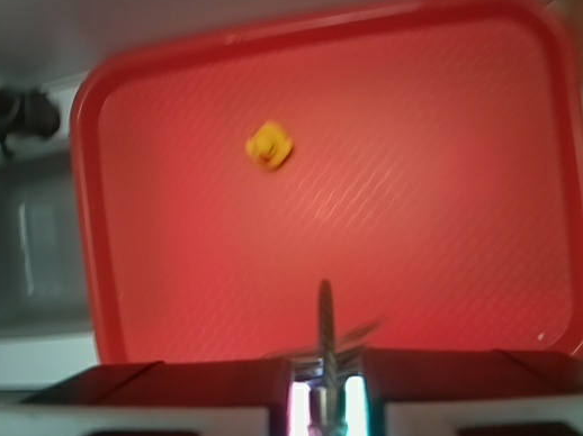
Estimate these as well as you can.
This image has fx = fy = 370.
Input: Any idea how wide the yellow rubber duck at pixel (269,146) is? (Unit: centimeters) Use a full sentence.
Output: The physical width of the yellow rubber duck at pixel (269,146) comes out to 3.2cm.
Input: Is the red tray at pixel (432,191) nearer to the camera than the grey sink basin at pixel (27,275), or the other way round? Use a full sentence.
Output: Out of the grey sink basin at pixel (27,275) and the red tray at pixel (432,191), closest to the camera is the red tray.
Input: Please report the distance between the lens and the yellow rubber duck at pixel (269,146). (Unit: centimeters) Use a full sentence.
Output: The estimated depth of the yellow rubber duck at pixel (269,146) from the camera is 27.9cm.
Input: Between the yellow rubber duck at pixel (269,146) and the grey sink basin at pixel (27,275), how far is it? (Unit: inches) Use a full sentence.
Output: The vector from the grey sink basin at pixel (27,275) to the yellow rubber duck at pixel (269,146) has a length of 10.4in.
